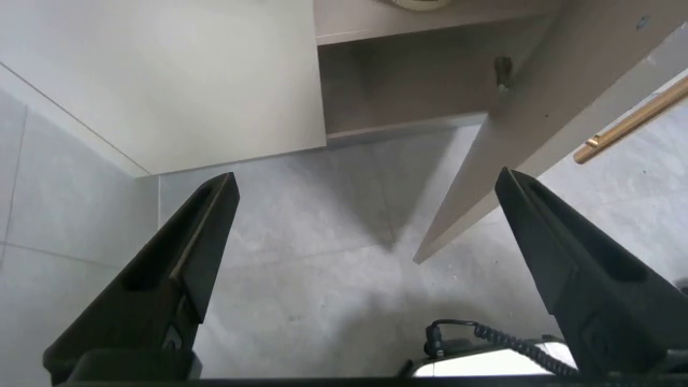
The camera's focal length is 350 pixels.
### In this picture, how far from the camera is the spot at pixel (161,68)?
475 millimetres

### Tell me the distance from the camera to the spot at pixel (376,253).
822 millimetres

### Check whether the distance from the camera to the spot at pixel (225,51) exceeds 220 millimetres.
yes

### How far is the spot at pixel (68,72) from the spot at pixel (373,233)?
627 millimetres

